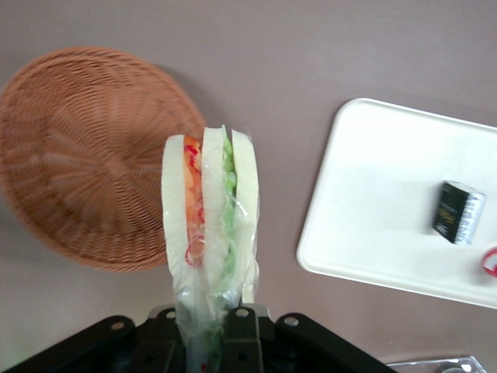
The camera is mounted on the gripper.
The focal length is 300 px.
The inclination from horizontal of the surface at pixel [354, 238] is 1°.
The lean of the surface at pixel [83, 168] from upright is 88°.
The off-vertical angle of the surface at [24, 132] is 36°.
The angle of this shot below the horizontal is 73°.
